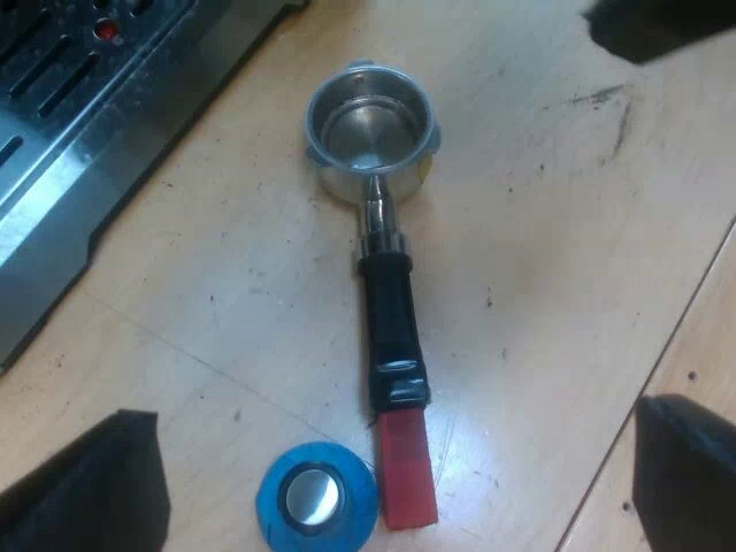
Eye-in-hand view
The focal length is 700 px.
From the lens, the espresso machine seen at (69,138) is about 289 millimetres away.
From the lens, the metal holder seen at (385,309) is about 309 millimetres away.
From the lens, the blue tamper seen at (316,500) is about 235 millimetres away.
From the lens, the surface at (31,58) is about 298 millimetres away.
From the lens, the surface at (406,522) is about 282 millimetres away.
